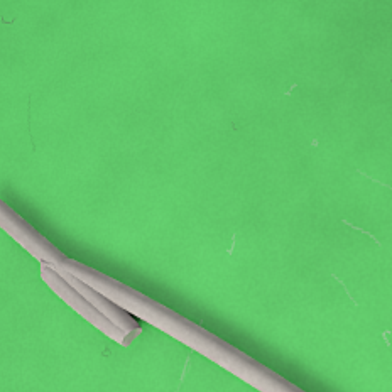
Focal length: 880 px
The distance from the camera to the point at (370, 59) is 19.6 centimetres.
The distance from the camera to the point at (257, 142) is 20.0 centimetres.
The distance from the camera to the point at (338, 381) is 17.8 centimetres.
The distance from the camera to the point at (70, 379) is 19.9 centimetres.
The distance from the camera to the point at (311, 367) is 18.1 centimetres.
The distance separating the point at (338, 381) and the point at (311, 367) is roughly 0.6 centimetres.
